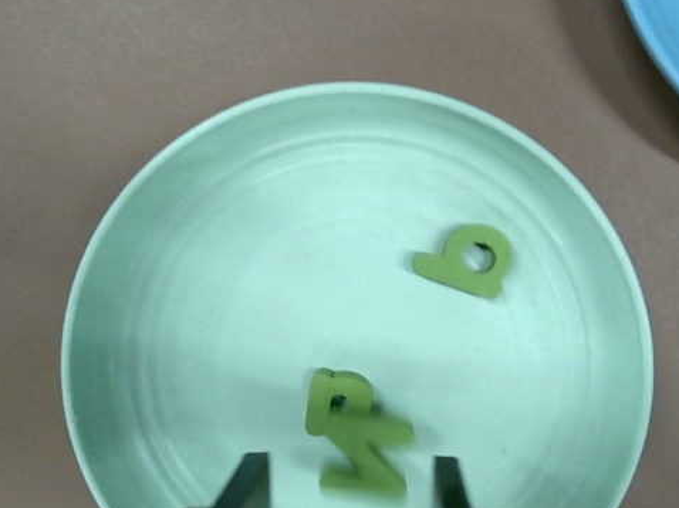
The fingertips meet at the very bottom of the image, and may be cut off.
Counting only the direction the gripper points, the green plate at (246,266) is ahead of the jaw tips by 3.9cm.
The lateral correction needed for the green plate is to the left.
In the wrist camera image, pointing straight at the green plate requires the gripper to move up.
